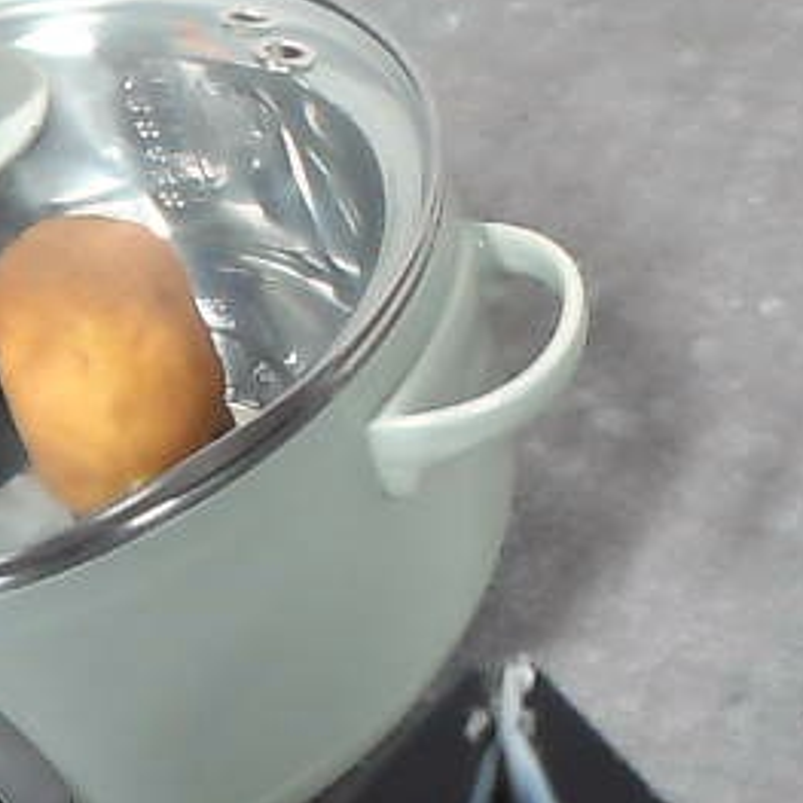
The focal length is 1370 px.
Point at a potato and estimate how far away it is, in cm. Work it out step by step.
Position in the image: (105, 352)
Endpoints: (5, 391), (198, 316)
Apparent size = sqrt((198 - 5)^2 + (391 - 316)^2) = 207 px
True size: about 5.2 cm
Depth = focal length * true size / apparent size = 1370 * 5.2 / 207 = 34.4 cm
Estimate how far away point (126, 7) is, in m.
0.389
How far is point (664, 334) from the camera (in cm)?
48.0
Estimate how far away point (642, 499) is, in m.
0.430
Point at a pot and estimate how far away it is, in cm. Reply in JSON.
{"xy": [209, 661], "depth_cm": 29.5}
